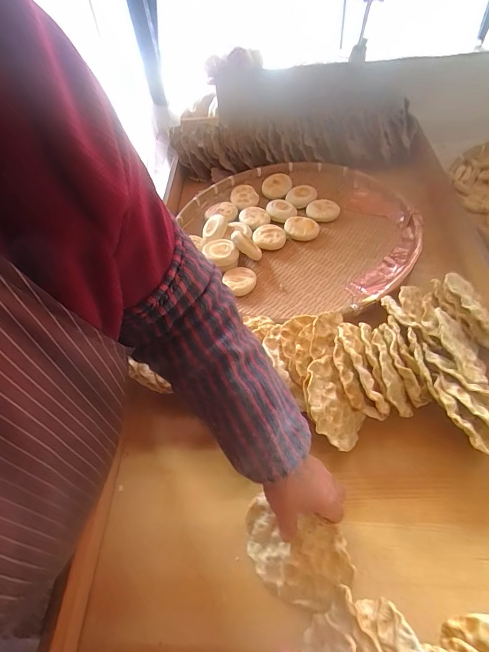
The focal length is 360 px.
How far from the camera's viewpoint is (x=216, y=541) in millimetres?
470

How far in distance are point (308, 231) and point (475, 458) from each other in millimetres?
504

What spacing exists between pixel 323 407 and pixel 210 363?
7.22 inches

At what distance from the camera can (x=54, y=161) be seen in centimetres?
17.0

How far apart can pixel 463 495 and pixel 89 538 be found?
1.635ft

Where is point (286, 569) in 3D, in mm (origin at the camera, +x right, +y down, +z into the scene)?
(49, 288, 428)

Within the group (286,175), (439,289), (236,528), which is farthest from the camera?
(286,175)

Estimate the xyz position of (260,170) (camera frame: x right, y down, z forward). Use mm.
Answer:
(39, -372, 867)

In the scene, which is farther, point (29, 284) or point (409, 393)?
point (409, 393)

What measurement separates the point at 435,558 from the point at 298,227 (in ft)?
2.00

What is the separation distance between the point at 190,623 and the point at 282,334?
14.76 inches

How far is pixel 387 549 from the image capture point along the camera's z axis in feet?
1.48

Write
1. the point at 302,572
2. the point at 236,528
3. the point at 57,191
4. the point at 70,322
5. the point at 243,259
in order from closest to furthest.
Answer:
the point at 57,191 → the point at 70,322 → the point at 302,572 → the point at 236,528 → the point at 243,259

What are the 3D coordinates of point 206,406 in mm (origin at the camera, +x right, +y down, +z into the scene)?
(-40, 85, 381)

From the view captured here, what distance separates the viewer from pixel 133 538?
483 millimetres

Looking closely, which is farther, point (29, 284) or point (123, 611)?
point (123, 611)

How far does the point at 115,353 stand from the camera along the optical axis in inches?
10.31

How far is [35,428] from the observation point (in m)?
0.21

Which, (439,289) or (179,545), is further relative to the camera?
(439,289)

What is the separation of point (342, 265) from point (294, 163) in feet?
0.98

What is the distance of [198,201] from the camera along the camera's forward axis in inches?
32.56

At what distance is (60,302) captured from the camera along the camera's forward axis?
0.20 meters

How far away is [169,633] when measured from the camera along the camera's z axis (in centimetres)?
41.9
